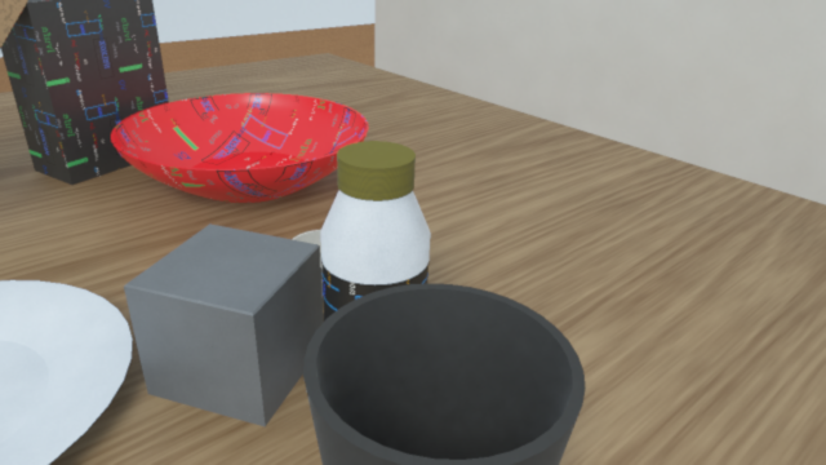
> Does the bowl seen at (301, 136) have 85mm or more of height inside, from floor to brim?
no
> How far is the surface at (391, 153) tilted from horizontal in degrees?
0 degrees
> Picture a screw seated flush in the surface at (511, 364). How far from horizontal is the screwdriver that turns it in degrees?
6 degrees
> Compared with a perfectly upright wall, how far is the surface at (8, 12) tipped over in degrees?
0 degrees
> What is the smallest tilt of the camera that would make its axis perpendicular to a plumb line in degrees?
28 degrees
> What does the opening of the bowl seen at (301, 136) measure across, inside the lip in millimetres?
183mm
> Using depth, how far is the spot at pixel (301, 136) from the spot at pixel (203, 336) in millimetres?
312mm
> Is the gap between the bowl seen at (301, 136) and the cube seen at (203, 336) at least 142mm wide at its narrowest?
no
